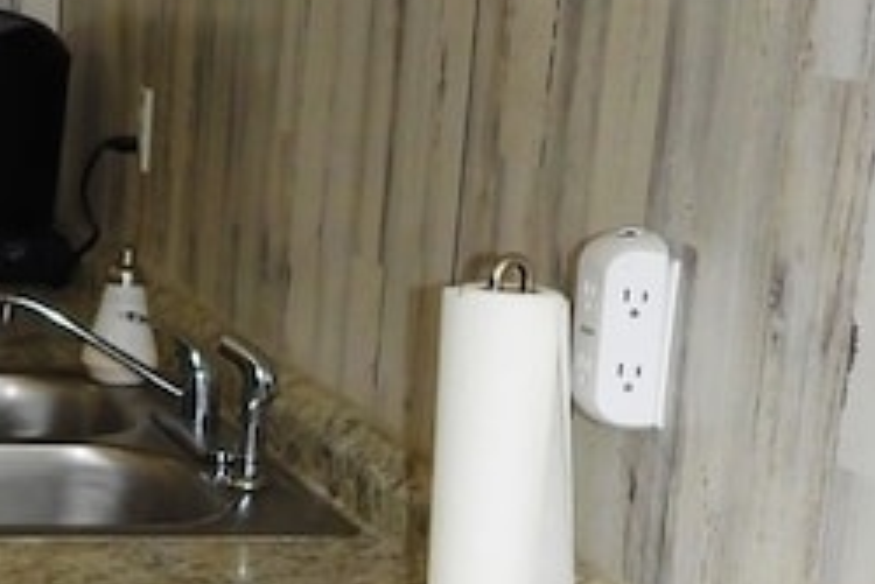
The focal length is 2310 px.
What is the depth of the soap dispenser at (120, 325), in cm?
243.8
